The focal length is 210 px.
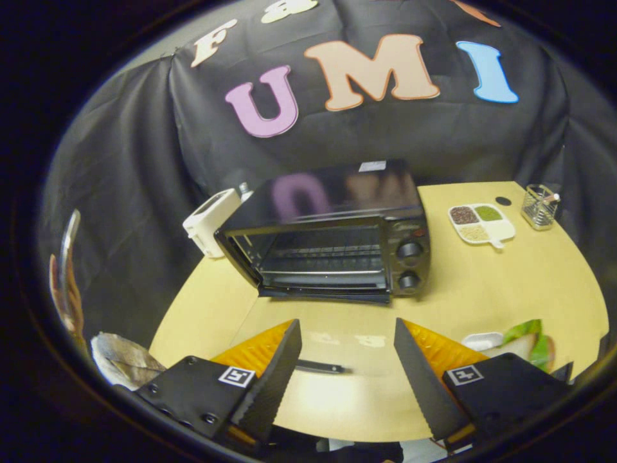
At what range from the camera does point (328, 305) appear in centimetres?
38.0

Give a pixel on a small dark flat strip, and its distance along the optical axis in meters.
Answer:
(319, 367), 0.261 meters

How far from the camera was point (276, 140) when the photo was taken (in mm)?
716

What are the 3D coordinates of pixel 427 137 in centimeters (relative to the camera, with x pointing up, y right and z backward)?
(34.8, 35.4, -52.4)

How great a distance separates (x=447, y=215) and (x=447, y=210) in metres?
0.02

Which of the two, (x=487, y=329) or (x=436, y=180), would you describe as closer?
(x=487, y=329)

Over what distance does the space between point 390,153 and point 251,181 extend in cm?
57.9

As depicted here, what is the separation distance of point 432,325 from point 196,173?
1115mm

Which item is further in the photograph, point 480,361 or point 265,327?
point 265,327

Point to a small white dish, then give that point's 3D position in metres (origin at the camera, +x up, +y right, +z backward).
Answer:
[482, 339], at (-0.194, 0.257, -0.199)

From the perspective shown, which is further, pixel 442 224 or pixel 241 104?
pixel 241 104

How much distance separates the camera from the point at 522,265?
261 mm

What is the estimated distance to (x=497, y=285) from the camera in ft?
0.87

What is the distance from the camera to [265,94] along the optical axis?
23.13 inches

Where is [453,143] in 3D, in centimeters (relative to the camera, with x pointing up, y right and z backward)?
(33.8, 43.9, -49.8)

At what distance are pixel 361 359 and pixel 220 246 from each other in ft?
1.06

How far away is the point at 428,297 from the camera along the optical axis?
316mm

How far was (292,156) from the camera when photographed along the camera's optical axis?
0.74 metres

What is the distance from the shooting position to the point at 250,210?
36.7 centimetres

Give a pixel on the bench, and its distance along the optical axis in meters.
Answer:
[515, 289], 0.236 meters
